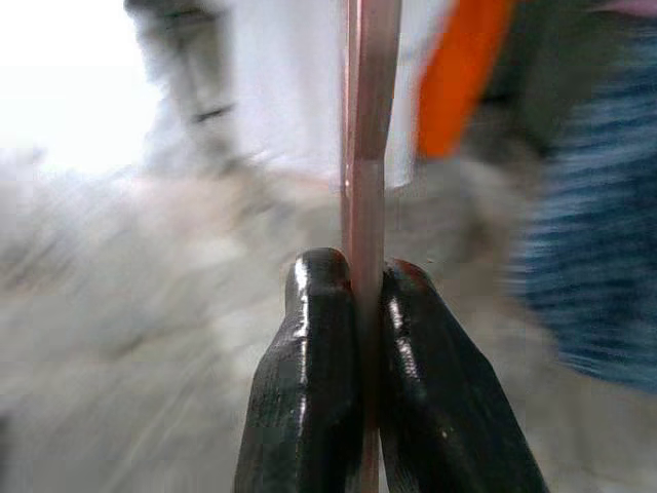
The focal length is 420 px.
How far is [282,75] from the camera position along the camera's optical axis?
2.854ft

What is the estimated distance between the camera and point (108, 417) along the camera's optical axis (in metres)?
0.754

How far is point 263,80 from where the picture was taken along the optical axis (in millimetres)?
886

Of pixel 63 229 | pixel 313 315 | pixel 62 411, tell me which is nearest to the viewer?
pixel 313 315

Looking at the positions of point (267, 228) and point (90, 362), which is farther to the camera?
point (267, 228)

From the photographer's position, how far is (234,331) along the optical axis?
2.715 feet

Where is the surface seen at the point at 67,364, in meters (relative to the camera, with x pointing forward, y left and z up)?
(0.795, 0.509, -0.225)

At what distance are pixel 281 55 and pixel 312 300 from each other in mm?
876

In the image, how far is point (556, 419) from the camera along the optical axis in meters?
0.802

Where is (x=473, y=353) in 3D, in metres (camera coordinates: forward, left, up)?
(0.064, -0.022, -0.016)

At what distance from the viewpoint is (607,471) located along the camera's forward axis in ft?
2.518

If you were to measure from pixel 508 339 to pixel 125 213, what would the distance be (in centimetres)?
92.2

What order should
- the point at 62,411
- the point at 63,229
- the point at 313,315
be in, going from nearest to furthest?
the point at 313,315 < the point at 62,411 < the point at 63,229

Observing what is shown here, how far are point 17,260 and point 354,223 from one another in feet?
3.561

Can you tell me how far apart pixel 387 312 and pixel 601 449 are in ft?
3.111

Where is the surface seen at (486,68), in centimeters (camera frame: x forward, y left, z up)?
(86.7, -32.4, 37.6)

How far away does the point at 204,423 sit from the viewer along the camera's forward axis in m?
0.743

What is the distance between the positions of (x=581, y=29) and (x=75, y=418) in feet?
4.402

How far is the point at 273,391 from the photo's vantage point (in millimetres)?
60

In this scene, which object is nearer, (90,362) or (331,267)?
(331,267)

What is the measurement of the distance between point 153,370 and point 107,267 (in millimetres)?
269

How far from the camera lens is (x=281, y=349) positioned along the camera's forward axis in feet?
0.218
